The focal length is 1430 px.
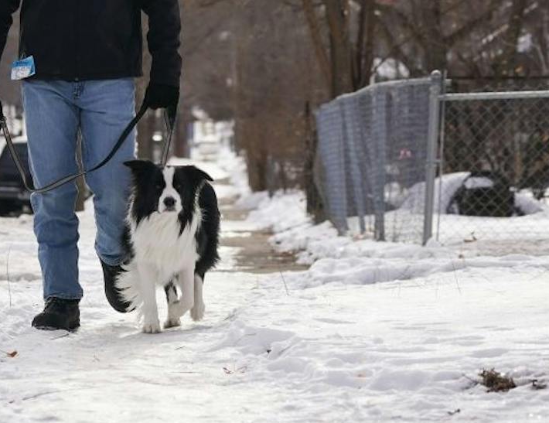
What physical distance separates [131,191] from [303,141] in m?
17.6

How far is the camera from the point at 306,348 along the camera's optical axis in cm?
624

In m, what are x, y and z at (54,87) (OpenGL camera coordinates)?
(-1.10, 0.62, -7.15)

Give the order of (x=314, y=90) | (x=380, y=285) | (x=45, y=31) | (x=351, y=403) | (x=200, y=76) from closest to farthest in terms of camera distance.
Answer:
(x=351, y=403) → (x=45, y=31) → (x=380, y=285) → (x=314, y=90) → (x=200, y=76)

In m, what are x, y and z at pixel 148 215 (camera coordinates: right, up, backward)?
(-0.64, -0.02, -7.26)

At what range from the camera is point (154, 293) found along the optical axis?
7350 mm

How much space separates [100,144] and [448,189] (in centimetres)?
966

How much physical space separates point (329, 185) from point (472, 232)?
3.19 metres

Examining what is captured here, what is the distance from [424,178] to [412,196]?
695mm

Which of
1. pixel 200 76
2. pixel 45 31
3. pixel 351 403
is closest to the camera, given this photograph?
pixel 351 403

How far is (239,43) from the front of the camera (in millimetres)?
41823

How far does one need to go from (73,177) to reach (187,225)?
0.65m

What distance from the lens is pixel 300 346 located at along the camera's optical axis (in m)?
6.30

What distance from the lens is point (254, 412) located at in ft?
17.1

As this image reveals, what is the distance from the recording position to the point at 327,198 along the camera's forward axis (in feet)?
57.1

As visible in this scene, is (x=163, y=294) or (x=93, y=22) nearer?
(x=93, y=22)

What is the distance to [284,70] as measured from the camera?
43.0 m

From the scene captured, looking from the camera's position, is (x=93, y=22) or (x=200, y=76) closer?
(x=93, y=22)

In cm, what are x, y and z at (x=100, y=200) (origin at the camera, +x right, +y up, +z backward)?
(-91, 6, -747)

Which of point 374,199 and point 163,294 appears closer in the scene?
point 163,294

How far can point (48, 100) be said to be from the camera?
7.18 m

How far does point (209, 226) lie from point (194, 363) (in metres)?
1.55

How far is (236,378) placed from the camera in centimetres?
593
